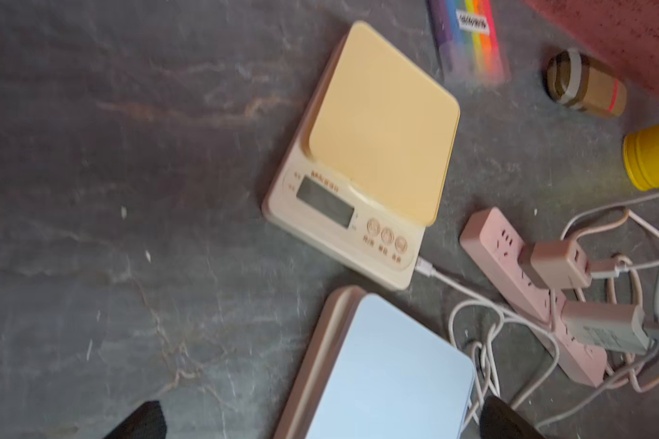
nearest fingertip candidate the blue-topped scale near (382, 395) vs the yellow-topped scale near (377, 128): blue-topped scale
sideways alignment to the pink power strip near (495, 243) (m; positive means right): 0.169
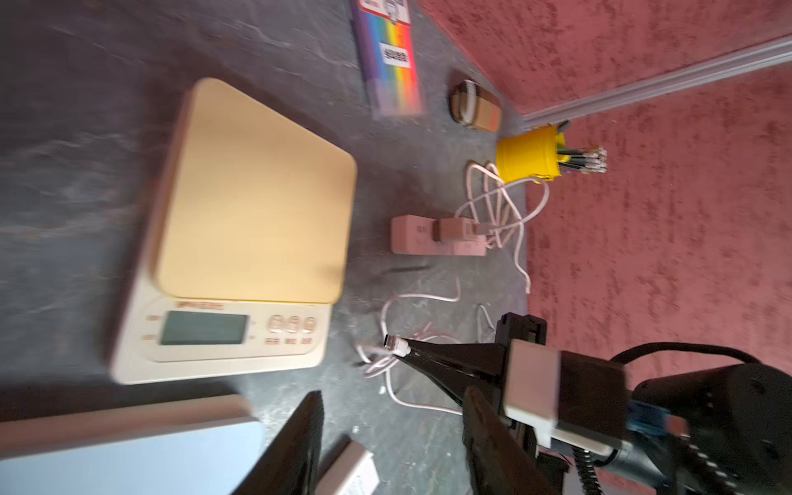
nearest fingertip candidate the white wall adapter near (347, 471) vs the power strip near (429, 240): white wall adapter
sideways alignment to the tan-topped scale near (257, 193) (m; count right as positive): -0.091
